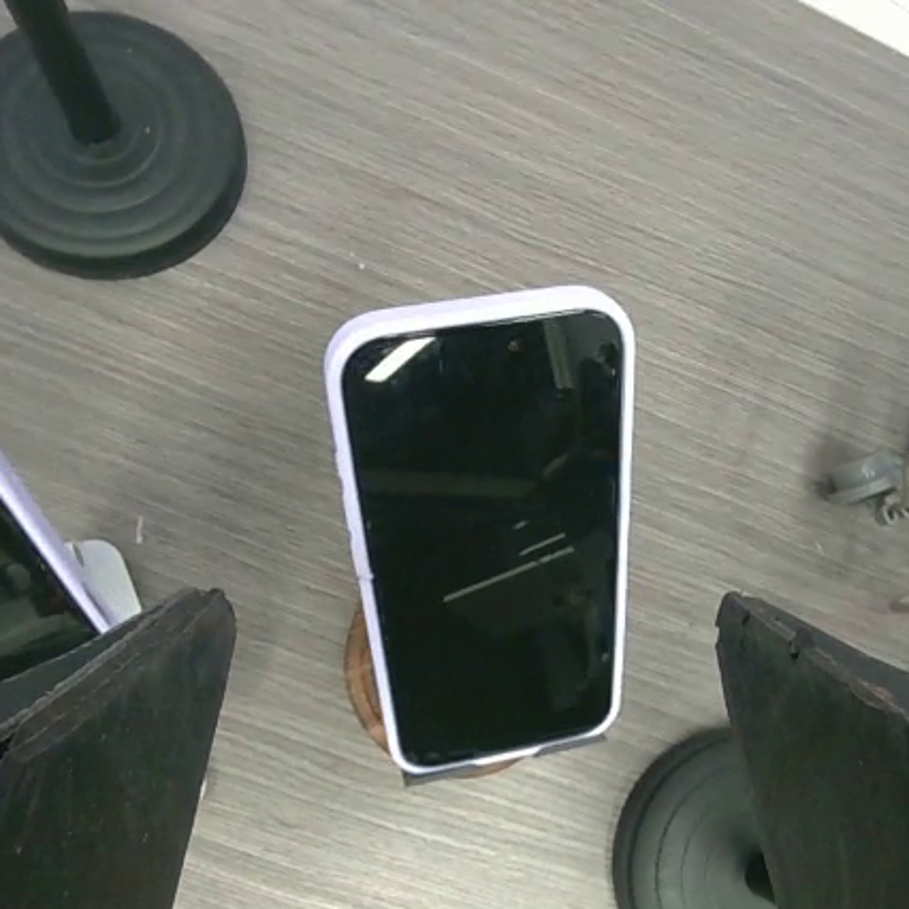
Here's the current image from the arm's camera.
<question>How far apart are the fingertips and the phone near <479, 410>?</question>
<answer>The gap is 3 inches.</answer>
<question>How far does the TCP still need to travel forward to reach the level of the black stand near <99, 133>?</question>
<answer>10 inches more.</answer>
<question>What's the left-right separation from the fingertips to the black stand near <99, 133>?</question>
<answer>I'd say 6 inches to the left.</answer>
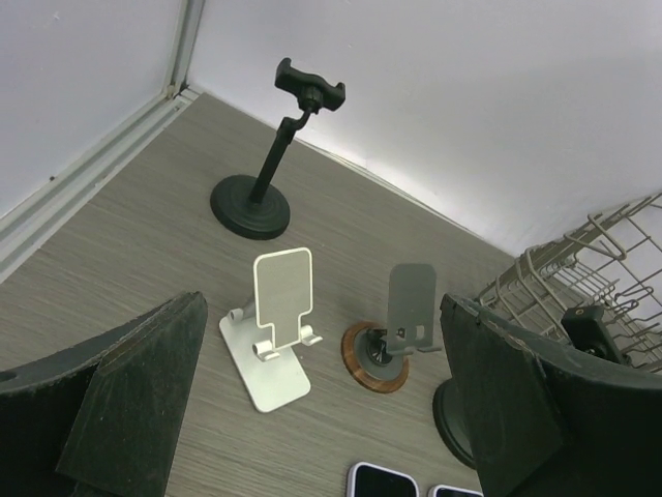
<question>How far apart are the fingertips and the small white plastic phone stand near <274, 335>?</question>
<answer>The gap is 10 inches.</answer>
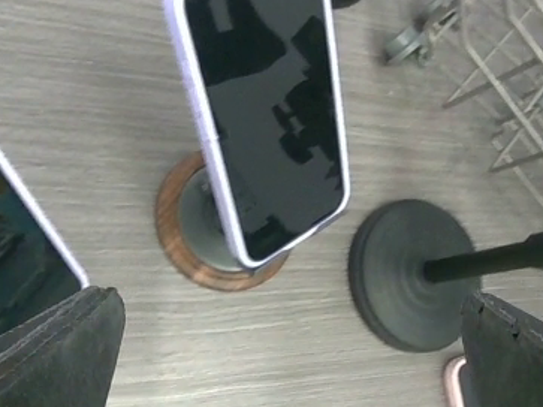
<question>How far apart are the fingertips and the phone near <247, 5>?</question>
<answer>The gap is 5 inches.</answer>
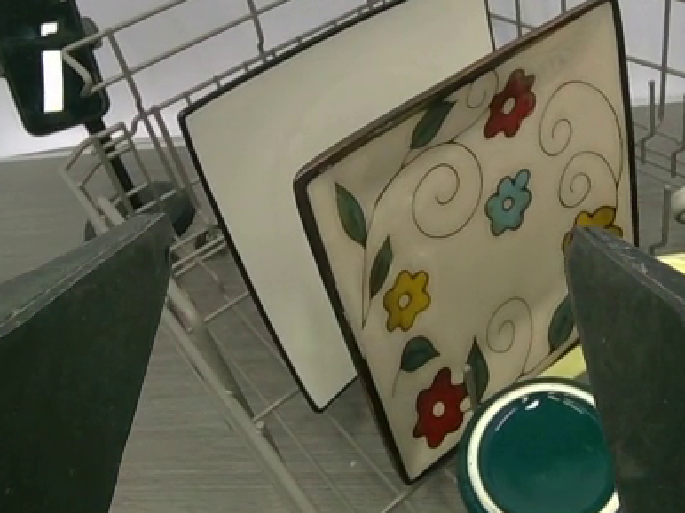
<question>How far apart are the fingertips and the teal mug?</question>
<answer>The gap is 8 inches.</answer>
